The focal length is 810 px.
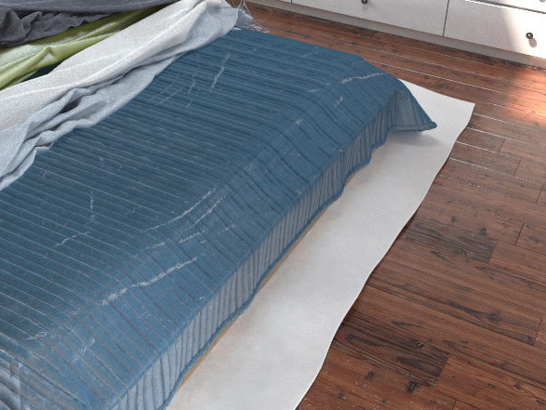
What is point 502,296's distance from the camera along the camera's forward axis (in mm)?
2259

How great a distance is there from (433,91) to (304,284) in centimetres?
143

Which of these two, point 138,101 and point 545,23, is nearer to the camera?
point 138,101

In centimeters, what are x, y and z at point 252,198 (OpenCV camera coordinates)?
(-5, -2, 210)

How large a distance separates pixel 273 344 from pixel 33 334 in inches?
25.2

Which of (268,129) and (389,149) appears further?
(389,149)

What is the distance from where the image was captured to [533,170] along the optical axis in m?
2.84

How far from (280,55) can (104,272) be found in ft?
4.20

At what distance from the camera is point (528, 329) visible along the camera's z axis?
2.16 metres

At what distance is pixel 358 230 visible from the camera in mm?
2433

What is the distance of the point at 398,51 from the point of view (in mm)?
3680

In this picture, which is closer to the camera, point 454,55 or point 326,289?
point 326,289

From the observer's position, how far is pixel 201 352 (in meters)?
1.88

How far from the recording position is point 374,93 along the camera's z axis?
2.73 metres

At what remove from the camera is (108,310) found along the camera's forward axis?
1.67 meters

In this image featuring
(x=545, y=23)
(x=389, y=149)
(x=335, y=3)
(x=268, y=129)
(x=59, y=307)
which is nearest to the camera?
(x=59, y=307)

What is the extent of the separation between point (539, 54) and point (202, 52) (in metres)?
1.65

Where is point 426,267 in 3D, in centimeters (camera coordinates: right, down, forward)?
(42, 16, 234)

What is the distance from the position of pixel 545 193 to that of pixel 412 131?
52cm

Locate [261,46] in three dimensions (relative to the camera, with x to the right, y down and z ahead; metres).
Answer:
(-0.04, -0.56, 2.83)

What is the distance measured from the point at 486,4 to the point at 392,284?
5.94 feet

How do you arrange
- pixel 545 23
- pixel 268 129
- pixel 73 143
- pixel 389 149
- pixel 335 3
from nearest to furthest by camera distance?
pixel 73 143 < pixel 268 129 < pixel 389 149 < pixel 545 23 < pixel 335 3

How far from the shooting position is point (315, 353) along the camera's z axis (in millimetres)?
2008
